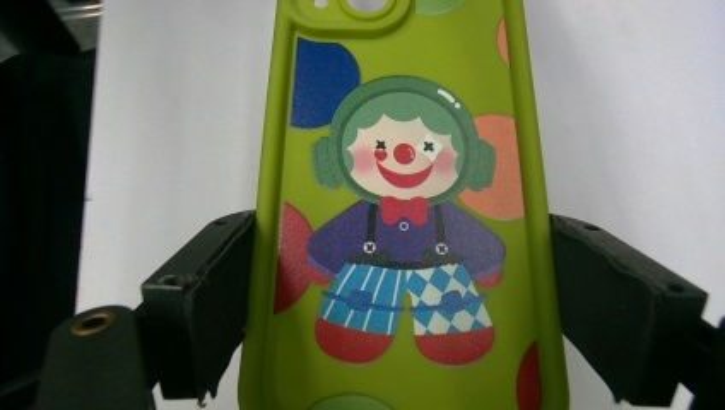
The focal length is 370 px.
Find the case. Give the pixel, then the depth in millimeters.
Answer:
(402, 171), 87 millimeters

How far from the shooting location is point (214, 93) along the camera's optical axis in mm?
207

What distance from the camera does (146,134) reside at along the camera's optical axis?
200 mm

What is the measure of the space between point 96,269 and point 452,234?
0.581ft

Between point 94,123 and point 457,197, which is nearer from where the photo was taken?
point 457,197

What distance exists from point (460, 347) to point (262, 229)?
49 mm

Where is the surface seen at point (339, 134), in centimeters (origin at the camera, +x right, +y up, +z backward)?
(-0.6, 1.7, -9.0)

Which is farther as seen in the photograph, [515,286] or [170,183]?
[170,183]

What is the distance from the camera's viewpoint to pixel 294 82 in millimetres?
94

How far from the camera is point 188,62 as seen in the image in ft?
0.701

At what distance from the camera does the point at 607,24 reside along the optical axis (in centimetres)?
22.0

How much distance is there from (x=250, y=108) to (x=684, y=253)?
231mm

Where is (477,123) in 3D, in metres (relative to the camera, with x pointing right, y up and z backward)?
(0.028, 0.020, -0.091)

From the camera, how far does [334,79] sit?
3.70 inches

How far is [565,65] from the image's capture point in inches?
8.30

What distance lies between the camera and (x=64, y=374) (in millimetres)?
46

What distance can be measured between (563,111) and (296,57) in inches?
6.51

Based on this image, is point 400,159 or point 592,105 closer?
point 400,159
